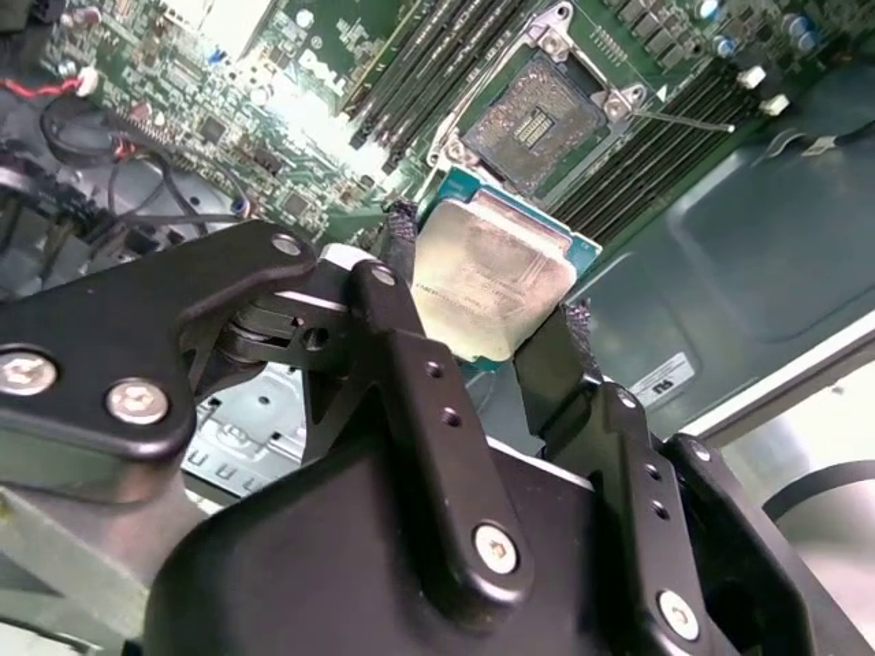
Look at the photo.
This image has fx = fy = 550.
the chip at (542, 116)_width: 0.058 m
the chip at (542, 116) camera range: 0.283 m
